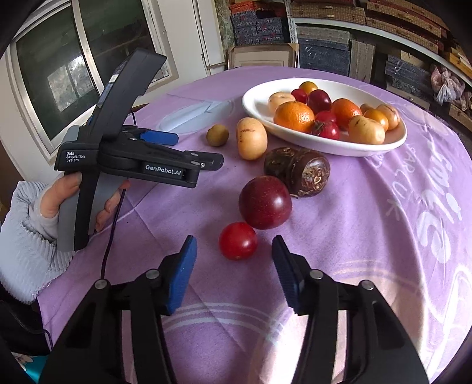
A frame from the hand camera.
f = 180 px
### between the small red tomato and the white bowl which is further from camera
the white bowl

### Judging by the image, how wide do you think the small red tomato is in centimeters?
2.8 cm

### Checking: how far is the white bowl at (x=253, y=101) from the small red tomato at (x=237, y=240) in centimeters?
23.5 cm

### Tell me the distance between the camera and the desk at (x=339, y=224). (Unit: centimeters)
13.2 cm

